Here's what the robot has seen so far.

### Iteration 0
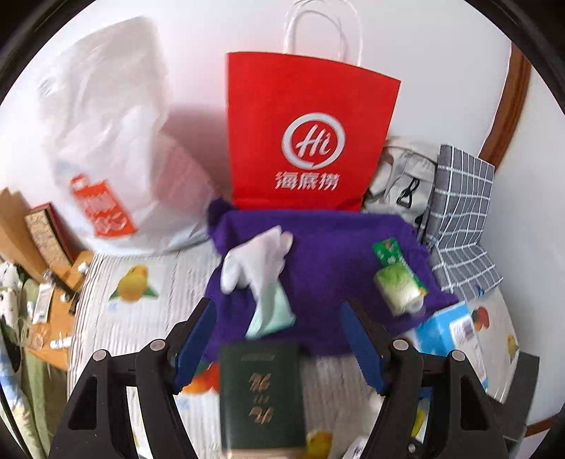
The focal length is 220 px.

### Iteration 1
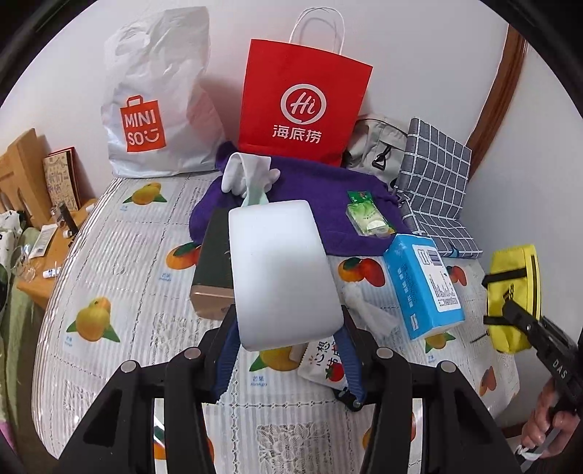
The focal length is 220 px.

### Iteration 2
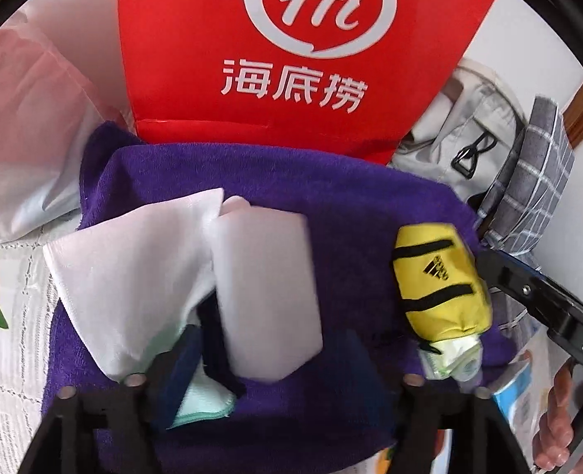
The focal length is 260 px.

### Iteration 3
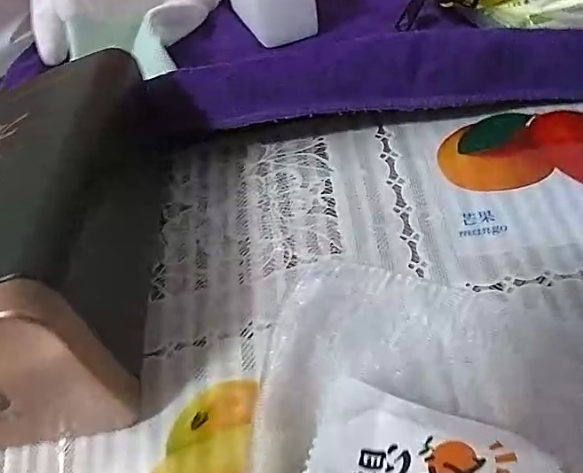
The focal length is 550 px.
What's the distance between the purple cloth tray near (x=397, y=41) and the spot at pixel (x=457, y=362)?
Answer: About 126 millimeters.
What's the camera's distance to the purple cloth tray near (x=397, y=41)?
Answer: About 201 millimeters.
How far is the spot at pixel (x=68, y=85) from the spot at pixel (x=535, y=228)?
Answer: About 169 millimeters.
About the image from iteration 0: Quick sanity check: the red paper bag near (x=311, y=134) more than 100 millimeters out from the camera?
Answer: Yes.
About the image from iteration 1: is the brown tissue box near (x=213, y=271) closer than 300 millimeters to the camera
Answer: Yes.
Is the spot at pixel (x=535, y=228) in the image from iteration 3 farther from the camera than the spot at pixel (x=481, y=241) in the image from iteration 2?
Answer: No.
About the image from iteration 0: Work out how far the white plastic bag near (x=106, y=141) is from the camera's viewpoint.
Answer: About 141 millimeters.
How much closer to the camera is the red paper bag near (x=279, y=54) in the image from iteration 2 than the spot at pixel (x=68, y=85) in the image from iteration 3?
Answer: 52 millimeters.
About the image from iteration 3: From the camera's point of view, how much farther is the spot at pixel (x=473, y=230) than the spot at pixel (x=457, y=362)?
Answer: About 32 millimeters.
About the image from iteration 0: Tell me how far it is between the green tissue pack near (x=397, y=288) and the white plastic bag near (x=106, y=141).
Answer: About 405 millimeters.
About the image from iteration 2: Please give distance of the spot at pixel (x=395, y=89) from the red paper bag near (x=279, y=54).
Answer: About 87 millimeters.
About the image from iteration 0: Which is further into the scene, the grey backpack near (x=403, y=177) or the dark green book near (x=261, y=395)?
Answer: The grey backpack.
